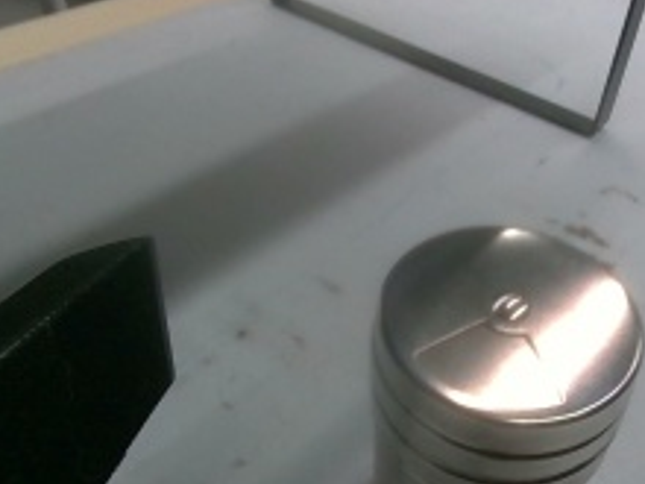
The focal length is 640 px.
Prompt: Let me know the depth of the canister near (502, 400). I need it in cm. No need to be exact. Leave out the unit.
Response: 8

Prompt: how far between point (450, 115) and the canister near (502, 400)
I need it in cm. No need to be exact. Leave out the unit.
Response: 22

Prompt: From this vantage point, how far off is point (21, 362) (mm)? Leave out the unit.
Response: 66

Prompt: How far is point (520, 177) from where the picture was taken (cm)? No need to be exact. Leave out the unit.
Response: 25

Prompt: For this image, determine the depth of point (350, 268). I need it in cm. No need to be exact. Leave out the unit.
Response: 21

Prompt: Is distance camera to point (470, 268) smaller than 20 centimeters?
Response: yes

